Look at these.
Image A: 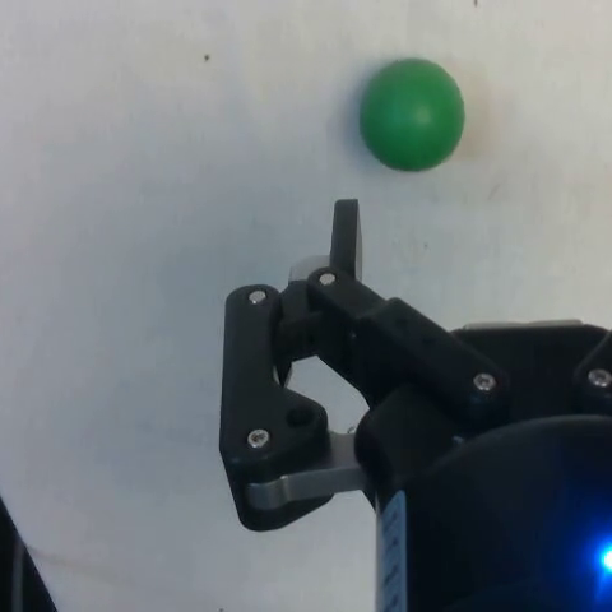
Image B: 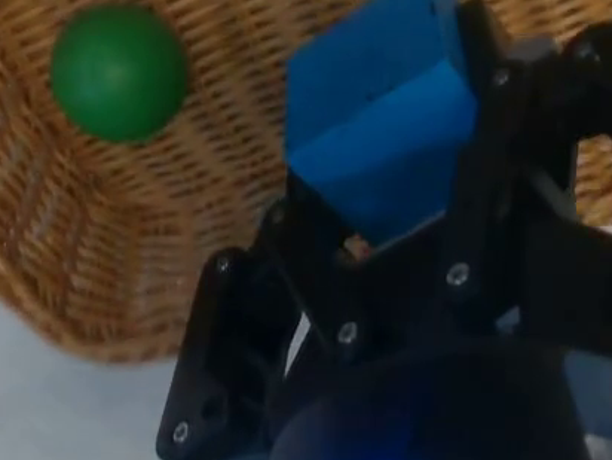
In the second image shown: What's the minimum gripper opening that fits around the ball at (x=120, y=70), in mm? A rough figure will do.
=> 43 mm
